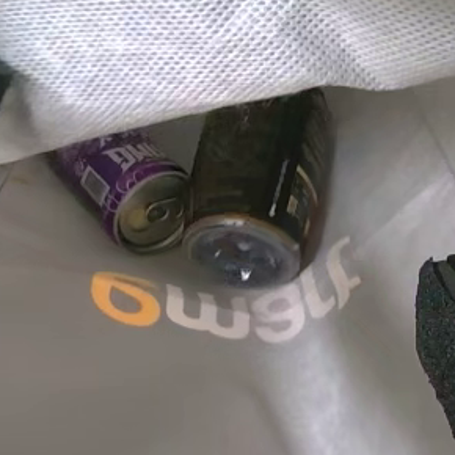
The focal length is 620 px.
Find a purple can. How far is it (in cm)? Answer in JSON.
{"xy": [118, 173], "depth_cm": 33.2}
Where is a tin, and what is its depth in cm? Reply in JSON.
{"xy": [265, 151], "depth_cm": 31.7}
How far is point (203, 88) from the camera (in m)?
0.11
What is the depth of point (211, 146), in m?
0.33
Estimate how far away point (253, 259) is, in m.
0.32
